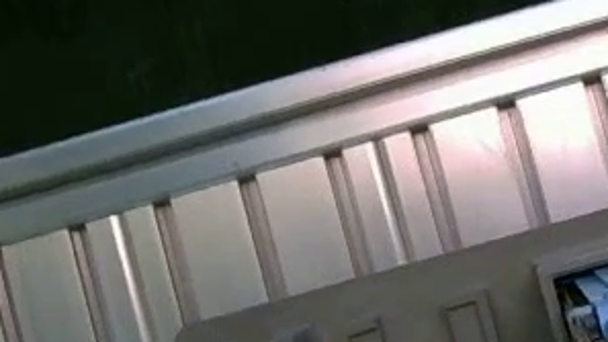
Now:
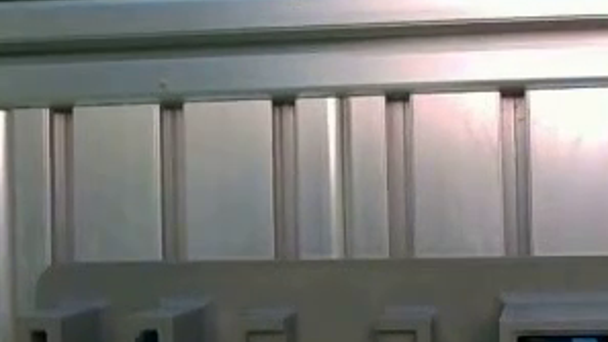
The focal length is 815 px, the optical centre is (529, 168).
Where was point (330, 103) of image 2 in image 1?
[368, 146]
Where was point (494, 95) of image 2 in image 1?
[492, 110]
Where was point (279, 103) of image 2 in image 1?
[329, 156]
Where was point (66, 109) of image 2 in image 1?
[165, 202]
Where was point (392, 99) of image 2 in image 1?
[414, 132]
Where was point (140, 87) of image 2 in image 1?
[217, 170]
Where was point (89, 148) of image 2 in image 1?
[191, 226]
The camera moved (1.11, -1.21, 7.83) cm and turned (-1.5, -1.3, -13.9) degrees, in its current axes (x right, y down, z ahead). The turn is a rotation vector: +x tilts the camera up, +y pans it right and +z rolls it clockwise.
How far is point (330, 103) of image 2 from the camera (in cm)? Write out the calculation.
Match in image 1: (368, 146)
Lens distortion: small
Without the rotation = (368, 146) rotated by (1.5, 1.3, 13.9) degrees = (399, 89)
Parallax in x = 399 - 330 = 69 px
Pixels from centre = 399 - 529 = -130 px
Depth = (focal length * move right - pixels from centre * move ahead) / parallax = (815 * 1.11 - (-130) * 7.83) / 69 = (904.65 - (-1017.9)) / 69 = 1922.55 / 69 = 27.9 cm
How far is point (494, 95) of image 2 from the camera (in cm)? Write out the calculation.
Match in image 1: (492, 110)
Lens distortion: small
Without the rotation = (492, 110) rotated by (1.5, 1.3, 13.9) degrees = (528, 84)
Parallax in x = 528 - 494 = 34 px
Pixels from centre = 528 - 529 = -1 px
Depth = (focal length * move right - pixels from centre * move ahead) / parallax = (815 * 1.11 - (-1) * 7.83) / 34 = (904.65 - (-7.83)) / 34 = 912.48 / 34 = 26.8 cm
